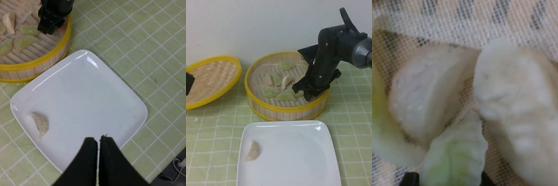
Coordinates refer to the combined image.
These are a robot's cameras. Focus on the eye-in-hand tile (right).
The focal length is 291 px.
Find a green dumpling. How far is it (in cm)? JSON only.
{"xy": [452, 171], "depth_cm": 9.5}
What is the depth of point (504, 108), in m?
0.11
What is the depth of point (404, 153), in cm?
11.2
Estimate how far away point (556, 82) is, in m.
0.11
